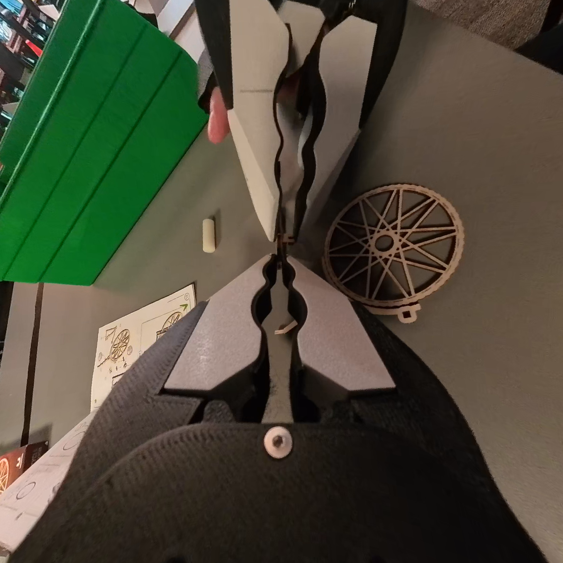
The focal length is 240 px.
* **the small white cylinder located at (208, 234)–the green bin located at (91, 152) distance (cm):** 13.4
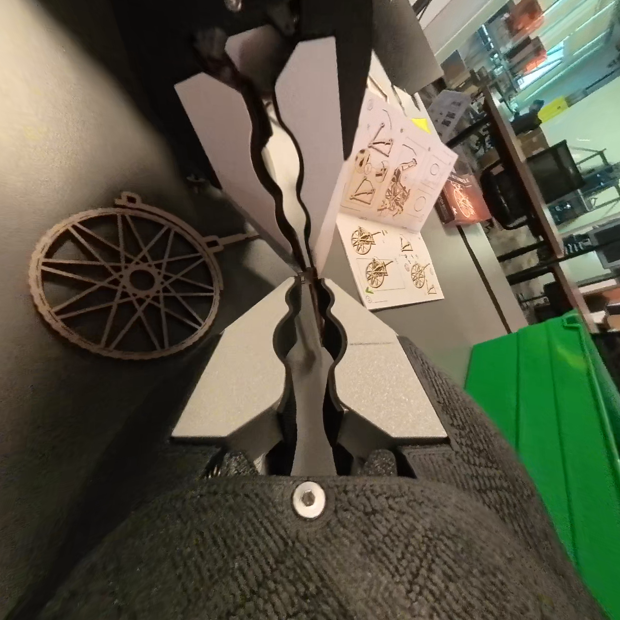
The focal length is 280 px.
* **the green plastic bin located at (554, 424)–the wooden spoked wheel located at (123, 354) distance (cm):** 26.7
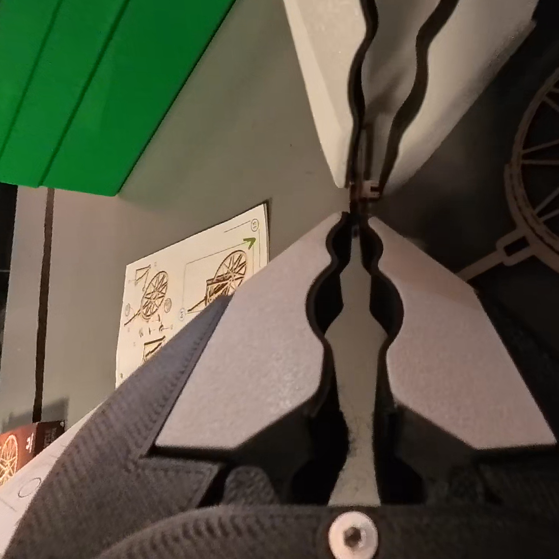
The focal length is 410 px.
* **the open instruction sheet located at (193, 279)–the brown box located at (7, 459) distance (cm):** 28.7
